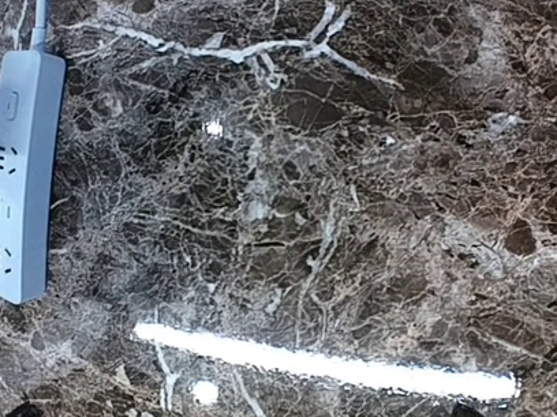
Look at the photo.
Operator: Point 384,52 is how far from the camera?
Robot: 216 mm.
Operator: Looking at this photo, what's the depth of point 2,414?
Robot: 348 mm.
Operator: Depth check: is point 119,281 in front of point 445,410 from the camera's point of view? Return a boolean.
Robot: False
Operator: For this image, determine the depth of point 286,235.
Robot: 241 mm.
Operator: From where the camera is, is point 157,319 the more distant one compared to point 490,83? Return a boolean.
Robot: True
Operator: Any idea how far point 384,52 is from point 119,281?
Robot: 206 mm.
